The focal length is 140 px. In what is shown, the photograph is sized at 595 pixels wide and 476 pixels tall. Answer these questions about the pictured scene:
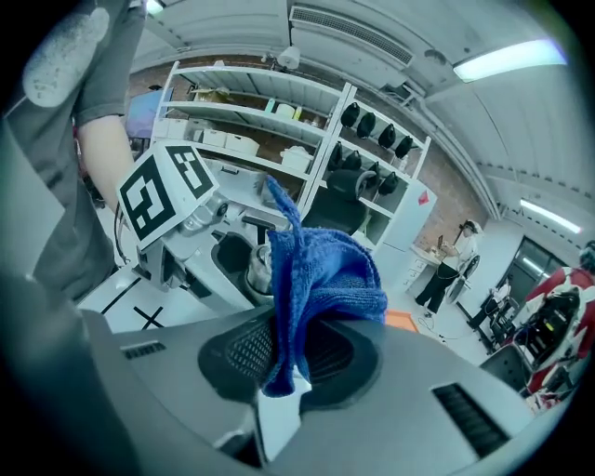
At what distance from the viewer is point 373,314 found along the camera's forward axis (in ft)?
0.267

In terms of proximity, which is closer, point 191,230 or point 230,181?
point 191,230

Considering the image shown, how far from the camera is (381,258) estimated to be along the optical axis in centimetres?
164.6

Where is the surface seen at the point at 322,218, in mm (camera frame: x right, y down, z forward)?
(136, -92, 733)

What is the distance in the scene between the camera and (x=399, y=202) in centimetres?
132.1

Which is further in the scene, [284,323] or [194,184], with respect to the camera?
[194,184]

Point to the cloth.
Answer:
(322,270)

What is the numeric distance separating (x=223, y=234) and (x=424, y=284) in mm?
3177

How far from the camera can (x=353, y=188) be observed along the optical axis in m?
0.528

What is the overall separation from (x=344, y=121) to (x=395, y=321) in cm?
144.9

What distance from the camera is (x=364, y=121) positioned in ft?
3.173

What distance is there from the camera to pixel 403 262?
1727 mm

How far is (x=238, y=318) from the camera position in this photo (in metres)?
0.071

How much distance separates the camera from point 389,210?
1.428 meters

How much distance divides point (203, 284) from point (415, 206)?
6.453 feet

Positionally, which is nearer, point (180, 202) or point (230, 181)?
point (180, 202)

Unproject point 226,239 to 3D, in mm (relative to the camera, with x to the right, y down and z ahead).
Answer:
(-91, 4, 173)

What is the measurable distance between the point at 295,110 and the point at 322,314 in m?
1.786
